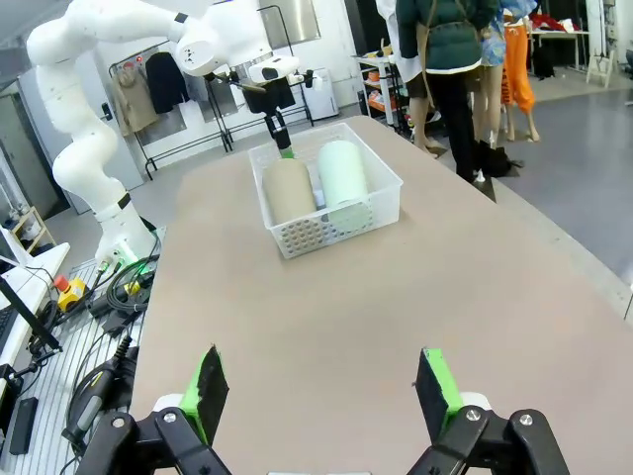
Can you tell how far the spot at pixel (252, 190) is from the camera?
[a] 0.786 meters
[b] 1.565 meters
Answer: [a]
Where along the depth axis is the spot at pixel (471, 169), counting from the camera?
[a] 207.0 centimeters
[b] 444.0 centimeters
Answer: [a]
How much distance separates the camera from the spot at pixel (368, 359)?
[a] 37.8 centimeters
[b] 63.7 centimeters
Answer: [a]
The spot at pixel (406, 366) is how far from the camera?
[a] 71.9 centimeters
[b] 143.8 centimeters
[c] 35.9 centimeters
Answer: [c]
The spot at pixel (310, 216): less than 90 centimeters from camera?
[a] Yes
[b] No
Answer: [a]
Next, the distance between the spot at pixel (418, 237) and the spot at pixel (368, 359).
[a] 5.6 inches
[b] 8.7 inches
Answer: [b]
